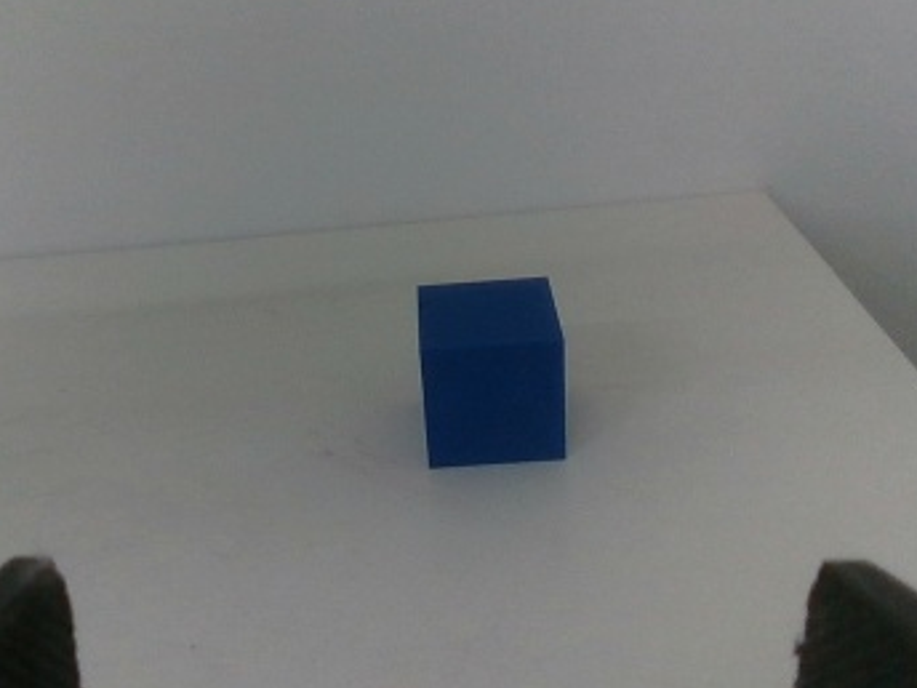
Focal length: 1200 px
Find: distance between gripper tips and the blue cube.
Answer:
31.6 cm.
